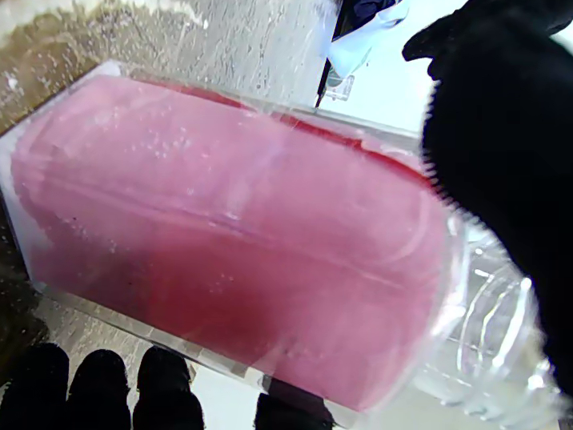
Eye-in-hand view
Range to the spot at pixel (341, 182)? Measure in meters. 0.100
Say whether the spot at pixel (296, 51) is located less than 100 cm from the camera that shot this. yes
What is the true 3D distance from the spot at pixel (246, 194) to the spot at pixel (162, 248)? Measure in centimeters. 2.3
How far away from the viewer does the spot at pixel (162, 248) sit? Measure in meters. 0.097
